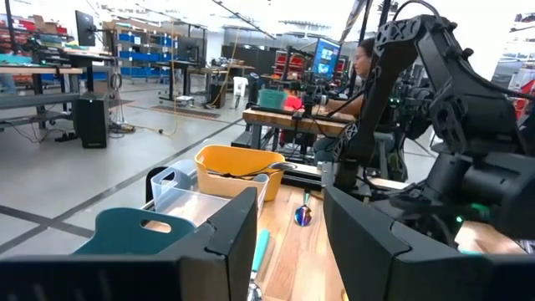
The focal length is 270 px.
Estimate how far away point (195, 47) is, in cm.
552.9
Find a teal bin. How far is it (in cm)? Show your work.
Position in the image: (272, 99)
Opposite edges: (259, 97), (285, 101)
Apparent size = √((285 - 259)² + (101 - 97)²) = 26 px
Actual size ≈ 19.5 cm
Distance from the camera = focal length · actual size / apparent size = 270 · 19.5 / 26 = 202.5 cm
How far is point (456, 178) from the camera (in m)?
0.317
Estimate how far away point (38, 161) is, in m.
2.642
